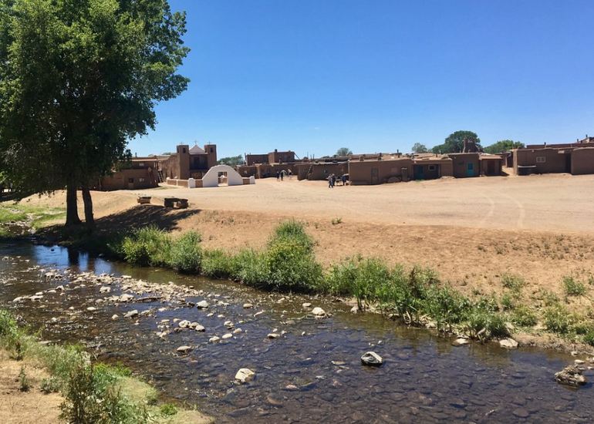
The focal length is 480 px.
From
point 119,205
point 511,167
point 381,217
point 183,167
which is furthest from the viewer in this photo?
point 183,167

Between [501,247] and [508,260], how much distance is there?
974 mm

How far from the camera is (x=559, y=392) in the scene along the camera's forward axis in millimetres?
9250

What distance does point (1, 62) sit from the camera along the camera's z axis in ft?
91.3

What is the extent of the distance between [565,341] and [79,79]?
26497mm

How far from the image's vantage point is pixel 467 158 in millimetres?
57500

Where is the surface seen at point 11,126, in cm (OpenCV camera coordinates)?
(-1582, -473, 2641)

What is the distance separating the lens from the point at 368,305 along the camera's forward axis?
15.0 m

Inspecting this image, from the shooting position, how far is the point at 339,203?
35.0m

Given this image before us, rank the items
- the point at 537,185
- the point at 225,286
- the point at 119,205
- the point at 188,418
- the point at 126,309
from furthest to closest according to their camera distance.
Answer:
the point at 537,185
the point at 119,205
the point at 225,286
the point at 126,309
the point at 188,418

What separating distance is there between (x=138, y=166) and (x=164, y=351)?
53960 mm

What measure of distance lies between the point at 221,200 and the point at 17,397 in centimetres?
3290

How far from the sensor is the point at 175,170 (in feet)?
248

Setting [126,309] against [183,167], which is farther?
[183,167]

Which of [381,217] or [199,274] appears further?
[381,217]

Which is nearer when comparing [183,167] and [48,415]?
[48,415]

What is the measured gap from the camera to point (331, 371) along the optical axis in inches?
407

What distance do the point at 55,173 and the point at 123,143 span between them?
4289mm

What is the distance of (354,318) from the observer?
1416cm

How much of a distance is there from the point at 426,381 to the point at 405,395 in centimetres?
85

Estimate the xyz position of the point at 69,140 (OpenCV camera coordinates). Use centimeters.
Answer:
(-1300, -407, 2712)

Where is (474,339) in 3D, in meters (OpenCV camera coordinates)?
(4.55, 3.28, 12.23)

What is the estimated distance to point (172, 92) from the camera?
108ft
